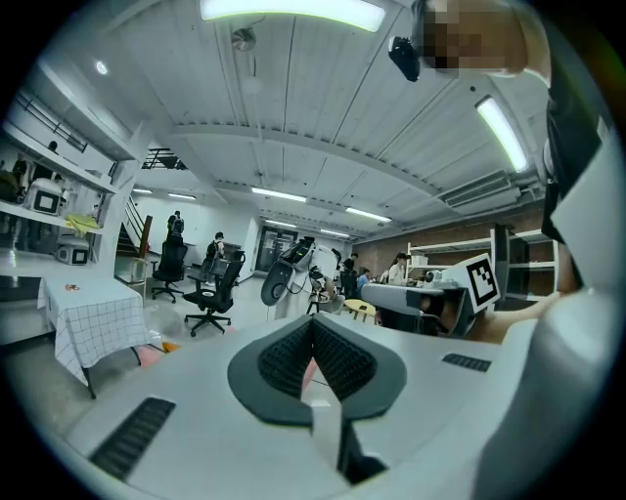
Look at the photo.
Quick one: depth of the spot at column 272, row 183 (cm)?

339.5

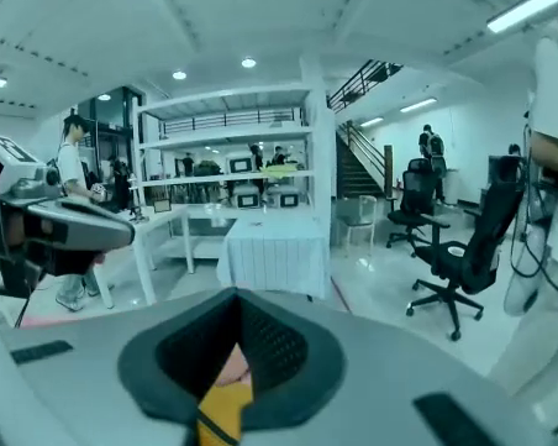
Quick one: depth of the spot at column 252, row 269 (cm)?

117.6

